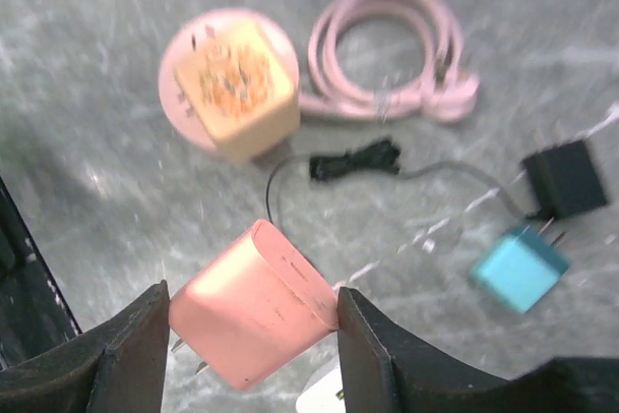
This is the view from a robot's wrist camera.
Assuming the round pink socket and the pink charger plug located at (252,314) were identical in real size, which would cover fewer pixels, the pink charger plug or the round pink socket?
A. the round pink socket
B. the pink charger plug
A
A caption banner slides in from one edge of the photo. From which edge, bottom or top, must it come to cover the round pink socket before the pink charger plug?
A. bottom
B. top
B
If the image is revealed gradually from the bottom up, which of the round pink socket or the pink charger plug appears last?
A. the round pink socket
B. the pink charger plug
A
Rebuilding this photo as paper cutout layers, should the pink charger plug be placed behind the round pink socket?
A. no
B. yes
A
